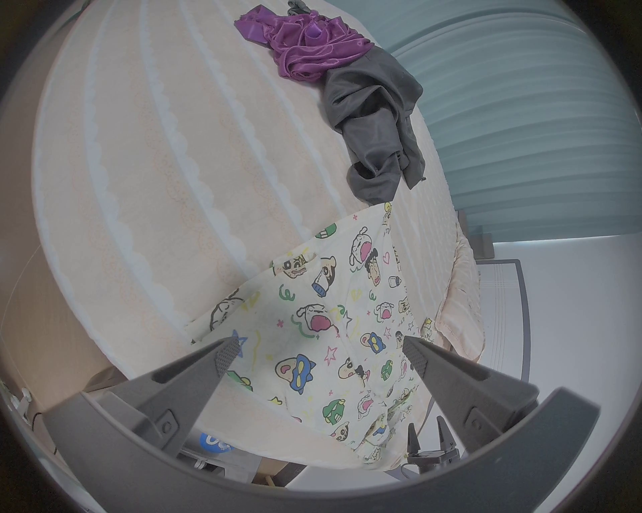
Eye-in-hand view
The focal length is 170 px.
Question: i need the depth for point (256, 138)
Use cm. Reply in plain English.
Answer: The distance between the lens and point (256, 138) is 16.6 cm.

Question: Of point (424, 259) and point (330, 286), is the latter farther from the camera?
Answer: No.

Question: Not the pixel distance, the real one: how far is point (214, 372) from point (330, 286), in cm? Reply in plain English.
Answer: A string stretched from point (214, 372) to point (330, 286) would measure 16.3 cm.

Question: Quick one: depth of point (214, 372), in cm? Reply in plain English.
Answer: The image puts point (214, 372) at a depth of 6.6 cm.

Question: I'm trying to tell which is farther from the camera, point (384, 399) or point (270, 185). Reply in plain English.
Answer: Looking at point (384, 399) and point (270, 185), the one further back is point (384, 399).

Question: What's the camera depth reading for point (394, 277), in cm? Reply in plain English.
Answer: From where the picture was taken, point (394, 277) is about 32.6 cm away.

Question: From point (424, 259), how far is point (394, 277), in cm? Reply in plain English.
Answer: Going straight from point (424, 259) to point (394, 277) covers 21.0 cm.

